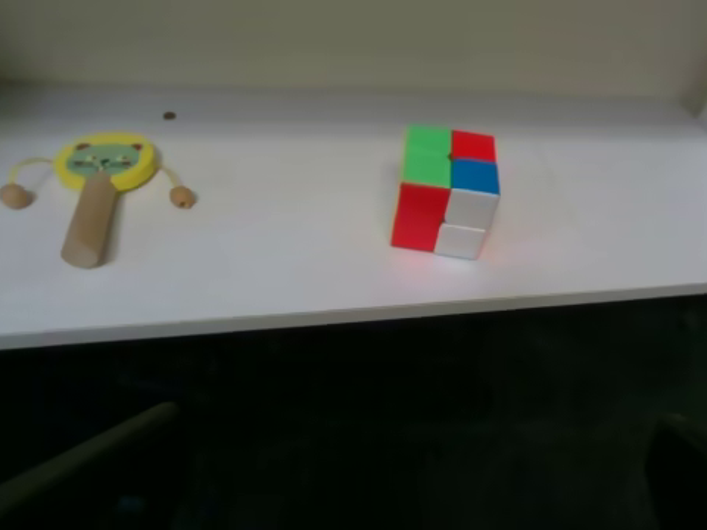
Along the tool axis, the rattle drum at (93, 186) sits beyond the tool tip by 170 millimetres.
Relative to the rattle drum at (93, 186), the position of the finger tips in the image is lower.
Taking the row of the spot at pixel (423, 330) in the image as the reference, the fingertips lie below it.
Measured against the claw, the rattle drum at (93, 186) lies left.
